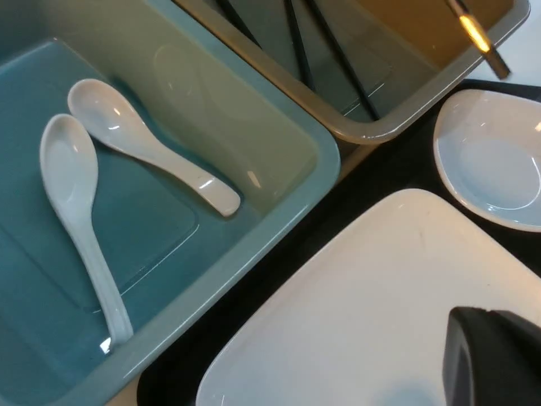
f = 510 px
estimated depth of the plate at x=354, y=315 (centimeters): 33.3
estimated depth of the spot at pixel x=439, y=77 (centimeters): 33.5
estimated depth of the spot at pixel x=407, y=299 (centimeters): 34.3
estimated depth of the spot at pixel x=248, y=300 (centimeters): 32.8
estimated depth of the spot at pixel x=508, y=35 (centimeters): 35.7
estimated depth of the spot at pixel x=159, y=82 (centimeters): 38.0
